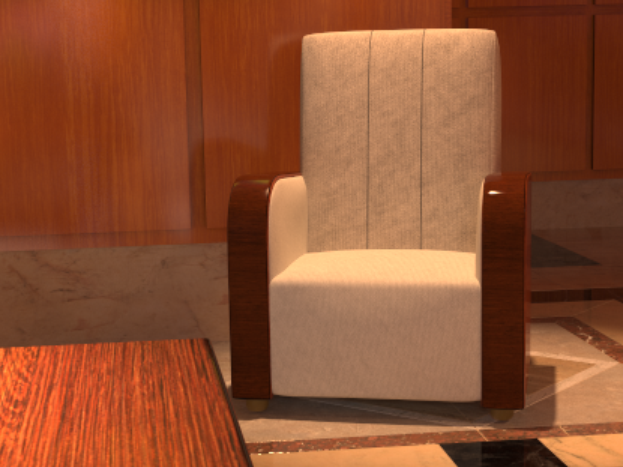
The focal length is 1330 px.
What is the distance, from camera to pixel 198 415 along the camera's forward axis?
4.69 feet

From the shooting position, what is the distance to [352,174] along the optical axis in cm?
366

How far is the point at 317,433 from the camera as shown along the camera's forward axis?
322cm

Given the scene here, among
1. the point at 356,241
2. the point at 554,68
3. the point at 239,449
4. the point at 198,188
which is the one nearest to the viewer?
the point at 239,449

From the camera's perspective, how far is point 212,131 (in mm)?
4132

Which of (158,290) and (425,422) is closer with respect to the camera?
(425,422)

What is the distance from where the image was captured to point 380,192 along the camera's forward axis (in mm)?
3646

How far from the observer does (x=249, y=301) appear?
10.9ft

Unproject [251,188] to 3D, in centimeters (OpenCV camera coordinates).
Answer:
(-15, -11, 336)

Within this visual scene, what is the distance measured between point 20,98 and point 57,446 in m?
2.85

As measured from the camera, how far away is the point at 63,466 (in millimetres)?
1260

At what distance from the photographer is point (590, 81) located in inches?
259

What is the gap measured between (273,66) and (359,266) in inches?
39.8

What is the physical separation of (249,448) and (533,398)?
0.83 m

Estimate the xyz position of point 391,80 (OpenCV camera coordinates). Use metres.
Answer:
(0.22, -0.42, 3.65)

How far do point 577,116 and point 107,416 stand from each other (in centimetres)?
541

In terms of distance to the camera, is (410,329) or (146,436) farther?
(410,329)

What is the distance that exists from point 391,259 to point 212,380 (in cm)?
185

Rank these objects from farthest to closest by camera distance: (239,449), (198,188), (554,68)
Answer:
(554,68), (198,188), (239,449)

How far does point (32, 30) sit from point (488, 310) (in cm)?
169

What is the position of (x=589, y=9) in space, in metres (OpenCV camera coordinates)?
(1.34, -1.08, 6.53)

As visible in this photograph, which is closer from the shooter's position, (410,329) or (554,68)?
(410,329)

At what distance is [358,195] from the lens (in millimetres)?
3658
